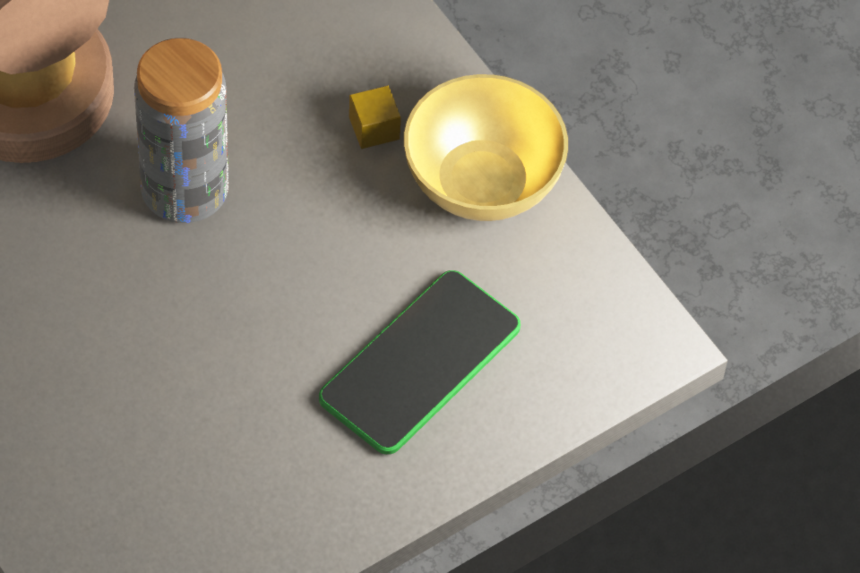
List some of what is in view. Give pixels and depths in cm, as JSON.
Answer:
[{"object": "phone", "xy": [419, 362], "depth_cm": 222.0}, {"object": "block", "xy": [374, 116], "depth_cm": 230.3}]

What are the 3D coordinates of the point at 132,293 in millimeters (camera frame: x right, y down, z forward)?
(-213, 5, 2250)

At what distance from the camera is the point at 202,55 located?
85.75 inches

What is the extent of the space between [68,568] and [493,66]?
1.341m

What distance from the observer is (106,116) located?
2.324 m

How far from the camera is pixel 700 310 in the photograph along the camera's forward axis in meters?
3.212

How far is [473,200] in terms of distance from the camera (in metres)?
2.299

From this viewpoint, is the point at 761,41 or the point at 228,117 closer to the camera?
the point at 228,117

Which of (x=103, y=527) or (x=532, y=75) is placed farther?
(x=532, y=75)

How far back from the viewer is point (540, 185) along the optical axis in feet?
7.518

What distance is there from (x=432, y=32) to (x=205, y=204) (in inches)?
9.55

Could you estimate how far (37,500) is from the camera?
2158 mm

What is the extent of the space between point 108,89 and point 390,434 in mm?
346

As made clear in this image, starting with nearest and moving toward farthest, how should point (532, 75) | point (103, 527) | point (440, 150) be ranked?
point (103, 527) → point (440, 150) → point (532, 75)

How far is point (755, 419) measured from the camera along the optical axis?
184.2cm

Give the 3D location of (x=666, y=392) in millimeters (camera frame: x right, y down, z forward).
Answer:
(168, 75, 2225)

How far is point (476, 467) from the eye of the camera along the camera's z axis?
2.186m

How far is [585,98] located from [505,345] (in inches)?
45.00
